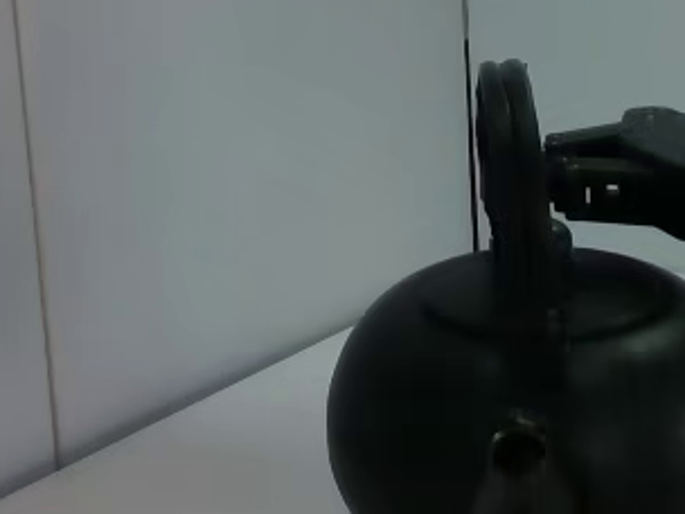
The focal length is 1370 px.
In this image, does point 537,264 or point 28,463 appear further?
point 28,463

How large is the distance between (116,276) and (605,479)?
35.6cm

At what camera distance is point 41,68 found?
61.0 centimetres

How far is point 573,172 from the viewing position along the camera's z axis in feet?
1.393

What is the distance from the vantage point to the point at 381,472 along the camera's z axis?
38.5cm

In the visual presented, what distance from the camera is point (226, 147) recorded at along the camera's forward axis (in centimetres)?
72.3

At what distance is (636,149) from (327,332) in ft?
1.349

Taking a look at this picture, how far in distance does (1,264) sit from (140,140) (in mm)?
101

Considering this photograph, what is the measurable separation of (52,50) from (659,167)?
306mm

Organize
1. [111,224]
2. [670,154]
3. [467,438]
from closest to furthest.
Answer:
[467,438] → [670,154] → [111,224]

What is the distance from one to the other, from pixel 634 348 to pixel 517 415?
3.8cm

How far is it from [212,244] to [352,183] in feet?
0.443

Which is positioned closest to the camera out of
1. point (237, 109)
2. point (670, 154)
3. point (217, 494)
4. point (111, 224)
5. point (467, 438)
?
point (467, 438)

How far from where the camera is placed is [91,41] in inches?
24.95

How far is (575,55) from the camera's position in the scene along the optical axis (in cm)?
89.8

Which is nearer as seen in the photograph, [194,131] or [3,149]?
[3,149]

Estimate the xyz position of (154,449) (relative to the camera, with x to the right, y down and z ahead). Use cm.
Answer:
(-8.7, 8.9, 64.4)

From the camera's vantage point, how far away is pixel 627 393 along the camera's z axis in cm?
36.5

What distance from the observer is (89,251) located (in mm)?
646

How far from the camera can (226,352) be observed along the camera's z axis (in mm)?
738

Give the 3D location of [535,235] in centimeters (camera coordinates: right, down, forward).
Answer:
(5.3, -0.6, 37.8)

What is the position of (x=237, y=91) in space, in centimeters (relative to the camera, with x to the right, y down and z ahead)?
(-5.6, -8.8, 72.6)

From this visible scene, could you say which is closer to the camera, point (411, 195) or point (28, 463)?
point (28, 463)
